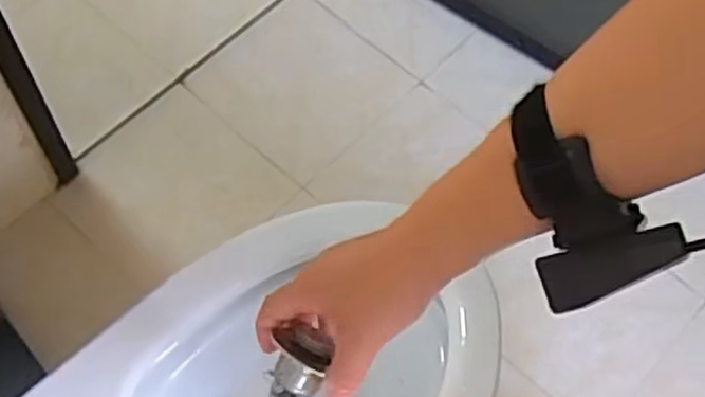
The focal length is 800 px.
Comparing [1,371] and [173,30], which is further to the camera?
[173,30]

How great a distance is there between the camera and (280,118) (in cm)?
140.4

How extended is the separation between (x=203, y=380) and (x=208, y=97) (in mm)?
675

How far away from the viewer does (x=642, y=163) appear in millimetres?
365

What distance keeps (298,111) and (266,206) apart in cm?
20.5

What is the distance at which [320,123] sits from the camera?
4.628ft

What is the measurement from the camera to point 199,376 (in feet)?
2.76

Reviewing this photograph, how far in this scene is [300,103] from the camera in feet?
4.68

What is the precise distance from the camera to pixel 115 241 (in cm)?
125.7

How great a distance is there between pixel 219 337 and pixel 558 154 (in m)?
0.54

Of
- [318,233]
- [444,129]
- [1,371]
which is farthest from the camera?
[444,129]

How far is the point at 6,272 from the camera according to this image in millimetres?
1194

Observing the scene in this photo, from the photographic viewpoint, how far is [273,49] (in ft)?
4.85

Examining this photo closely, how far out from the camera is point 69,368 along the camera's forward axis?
758mm

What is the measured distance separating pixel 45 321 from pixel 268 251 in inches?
20.60

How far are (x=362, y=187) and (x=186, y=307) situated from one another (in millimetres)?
568

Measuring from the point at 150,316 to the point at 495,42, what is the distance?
0.93 metres

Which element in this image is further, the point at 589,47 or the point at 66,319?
the point at 66,319

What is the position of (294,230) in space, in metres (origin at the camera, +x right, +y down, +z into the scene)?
(-0.062, 0.035, 0.848)

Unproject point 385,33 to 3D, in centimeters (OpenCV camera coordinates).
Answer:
(6.1, -30.1, 151.1)

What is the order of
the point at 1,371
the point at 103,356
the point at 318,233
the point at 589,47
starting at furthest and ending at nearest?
the point at 1,371 → the point at 318,233 → the point at 103,356 → the point at 589,47

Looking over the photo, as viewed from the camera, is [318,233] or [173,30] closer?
[318,233]

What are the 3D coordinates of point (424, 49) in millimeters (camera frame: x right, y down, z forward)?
(132, -269, 1491)
